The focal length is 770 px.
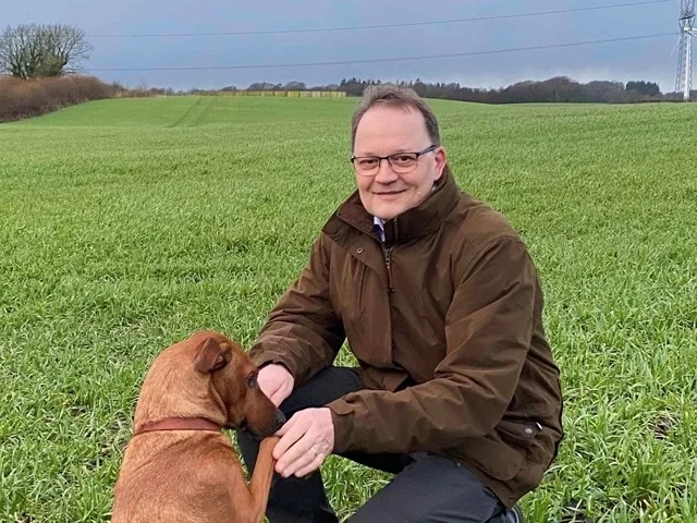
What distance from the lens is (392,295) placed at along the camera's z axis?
2.86 metres

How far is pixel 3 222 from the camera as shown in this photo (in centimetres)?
1096

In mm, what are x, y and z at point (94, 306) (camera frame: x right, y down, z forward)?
(-2265, 403, 7012)

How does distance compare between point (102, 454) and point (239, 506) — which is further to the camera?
point (102, 454)

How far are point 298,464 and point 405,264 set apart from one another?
2.65 feet

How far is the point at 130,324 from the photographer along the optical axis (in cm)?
666

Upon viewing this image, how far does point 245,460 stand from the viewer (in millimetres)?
3070

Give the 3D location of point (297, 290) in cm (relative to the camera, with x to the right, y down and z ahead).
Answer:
(-22, 13, 337)

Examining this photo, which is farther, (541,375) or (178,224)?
(178,224)

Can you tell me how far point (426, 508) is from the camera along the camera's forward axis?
2.55 m

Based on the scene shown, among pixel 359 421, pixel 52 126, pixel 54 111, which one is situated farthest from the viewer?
pixel 54 111

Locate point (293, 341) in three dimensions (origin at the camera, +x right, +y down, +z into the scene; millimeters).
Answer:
(-223, 326, 3157)

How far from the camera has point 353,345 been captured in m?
3.14

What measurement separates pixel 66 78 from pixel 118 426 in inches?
2558

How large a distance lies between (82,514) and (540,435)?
7.02 ft

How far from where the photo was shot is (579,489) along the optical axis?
11.5 ft

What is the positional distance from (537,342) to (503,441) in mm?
400

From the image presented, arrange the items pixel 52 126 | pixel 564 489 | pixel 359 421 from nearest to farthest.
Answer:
pixel 359 421 → pixel 564 489 → pixel 52 126

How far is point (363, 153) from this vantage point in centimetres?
285

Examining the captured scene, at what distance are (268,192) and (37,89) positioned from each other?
50121 millimetres

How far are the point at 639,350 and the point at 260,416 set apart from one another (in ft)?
10.6

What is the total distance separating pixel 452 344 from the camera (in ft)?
8.62
